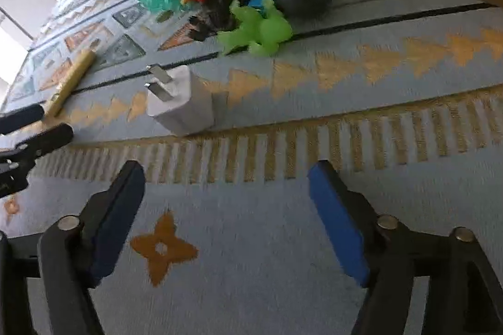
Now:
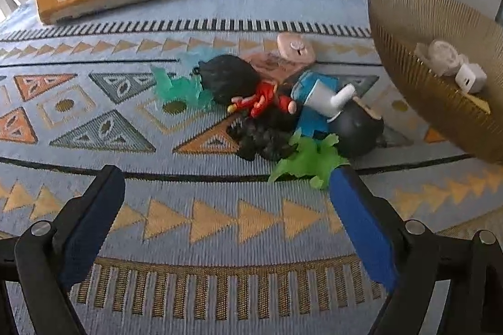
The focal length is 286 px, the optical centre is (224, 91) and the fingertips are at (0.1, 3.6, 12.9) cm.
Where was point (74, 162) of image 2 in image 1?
[95, 81]
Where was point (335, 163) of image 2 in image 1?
[279, 26]
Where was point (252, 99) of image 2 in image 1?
out of view
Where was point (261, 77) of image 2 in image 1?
out of view
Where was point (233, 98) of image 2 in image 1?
out of view
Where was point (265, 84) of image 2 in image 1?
out of view
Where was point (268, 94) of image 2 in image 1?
out of view
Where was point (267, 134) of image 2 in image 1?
[213, 13]
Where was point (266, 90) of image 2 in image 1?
out of view
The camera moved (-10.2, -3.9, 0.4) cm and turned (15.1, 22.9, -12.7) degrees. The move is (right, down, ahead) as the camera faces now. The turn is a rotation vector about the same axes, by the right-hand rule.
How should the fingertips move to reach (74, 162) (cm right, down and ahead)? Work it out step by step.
In image 1: (95, 81)
Lens distortion: significant, but it mostly cancels in the depth
Corrected for the turn = (95, 81) rotated by (-15.1, -22.9, 12.7) degrees = (-89, 113)
Shift in x = -89 - 74 = -163 px
Pixels from centre = -89 - 224 = -313 px
Depth = (focal length * move right - pixels from centre * move ahead) / shift = (286 * (-10.2) - (-313) * 0.4) / (-163) = (-2917.2 - (-125.2)) / (-163) = -2792 / (-163) = 17.1 cm
Right of the camera ≈ -10.2 cm
Down from the camera ≈ 4.9 cm
Offset = (right, down, depth) - fingertips = (-10.2, 4.9, 17.1) - (0.1, 3.6, 12.9) = (-10.3, 1.3, 4.2) cm
Between the fingers? no
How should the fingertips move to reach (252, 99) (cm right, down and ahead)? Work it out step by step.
In image 1: out of view, so can't triangulate
Estimated depth ≈ 18.4 cm
Right of the camera = (x - centre x) * depth / focal length = (252 - 224) * 18.4 / 286 = 1.8 cm
Down from the camera = (y - centre y) * depth / focal length = (99 - 91) * 18.4 / 286 = 0.5 cm
Offset = (right, down, depth) - fingertips = (1.8, 0.5, 18.4) - (0.1, 3.6, 12.9) = (1.7, -3.1, 5.5) cm
Between the fingers? no
